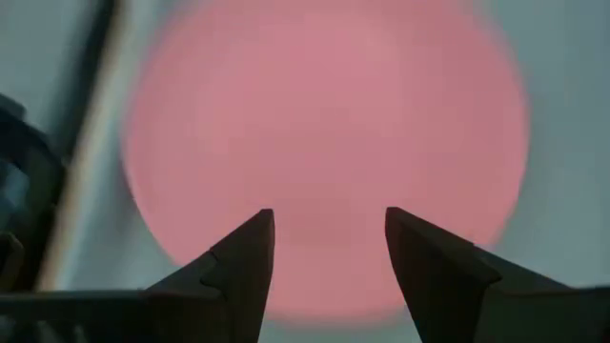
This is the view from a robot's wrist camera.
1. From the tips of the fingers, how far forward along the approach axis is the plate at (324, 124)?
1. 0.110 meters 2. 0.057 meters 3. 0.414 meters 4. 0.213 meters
1.
